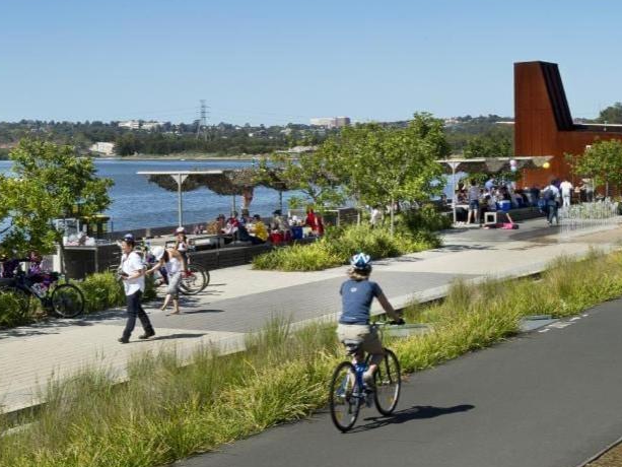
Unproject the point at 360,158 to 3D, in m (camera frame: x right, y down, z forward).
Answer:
(1.38, -2.07, 30.56)

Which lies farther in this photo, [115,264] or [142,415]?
[115,264]

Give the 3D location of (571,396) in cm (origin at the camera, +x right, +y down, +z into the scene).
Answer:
(268, 167, 1141)

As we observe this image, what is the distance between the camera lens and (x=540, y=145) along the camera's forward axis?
58.4 m

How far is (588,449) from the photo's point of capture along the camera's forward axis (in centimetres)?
926

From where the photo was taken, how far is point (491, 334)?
14.9 meters

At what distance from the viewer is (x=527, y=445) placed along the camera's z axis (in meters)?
9.43

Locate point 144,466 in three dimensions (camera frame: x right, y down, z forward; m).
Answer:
(-1.32, 1.85, 8.73)

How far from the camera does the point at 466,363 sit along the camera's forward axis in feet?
44.1

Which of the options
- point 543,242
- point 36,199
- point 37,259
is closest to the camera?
point 36,199

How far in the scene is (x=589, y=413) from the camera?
34.8ft

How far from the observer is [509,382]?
481 inches

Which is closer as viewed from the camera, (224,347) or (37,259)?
(224,347)

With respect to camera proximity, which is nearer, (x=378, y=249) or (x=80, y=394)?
(x=80, y=394)

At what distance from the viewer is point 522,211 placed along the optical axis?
41707 millimetres

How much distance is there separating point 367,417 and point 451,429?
2.91ft

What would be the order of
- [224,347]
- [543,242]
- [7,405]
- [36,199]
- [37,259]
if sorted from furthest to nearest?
[543,242], [37,259], [36,199], [224,347], [7,405]

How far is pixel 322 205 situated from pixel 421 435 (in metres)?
20.2

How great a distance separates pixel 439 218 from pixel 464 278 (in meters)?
13.8

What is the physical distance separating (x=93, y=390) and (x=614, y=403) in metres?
5.11

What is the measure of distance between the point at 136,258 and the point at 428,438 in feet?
23.7

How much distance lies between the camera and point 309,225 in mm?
31667

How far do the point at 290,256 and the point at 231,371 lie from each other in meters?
13.6
